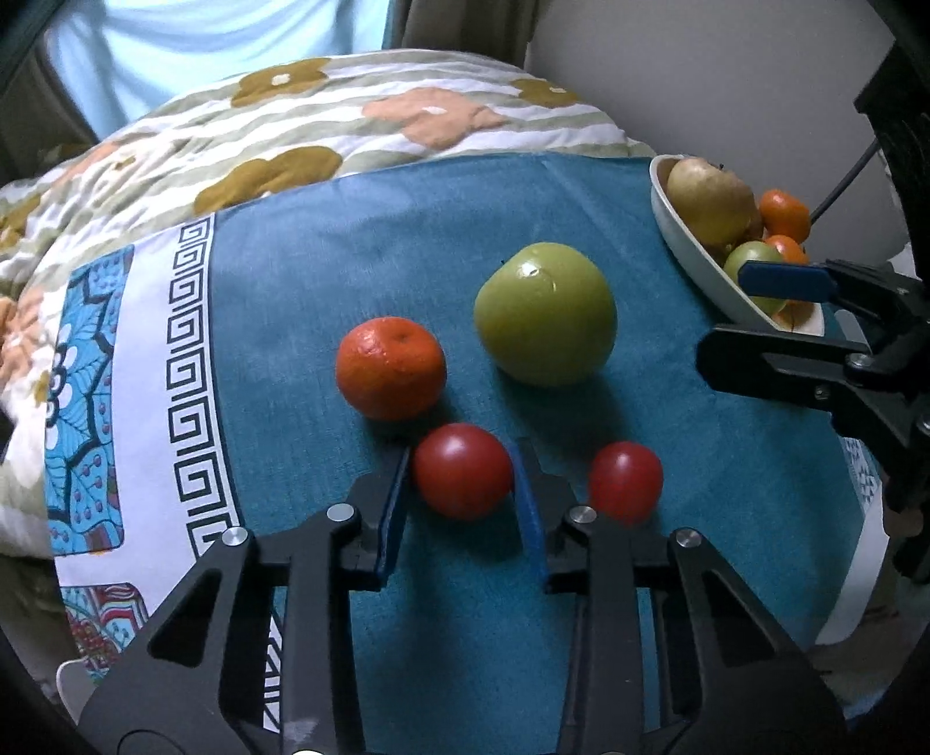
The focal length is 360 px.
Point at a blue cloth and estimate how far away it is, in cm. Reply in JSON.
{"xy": [463, 649], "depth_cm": 9.2}
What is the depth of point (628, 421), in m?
0.145
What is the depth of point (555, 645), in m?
0.095
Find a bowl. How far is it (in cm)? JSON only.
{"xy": [696, 258], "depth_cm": 17.6}
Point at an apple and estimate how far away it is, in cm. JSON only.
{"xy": [547, 308], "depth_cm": 11.1}
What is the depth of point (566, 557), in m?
0.067
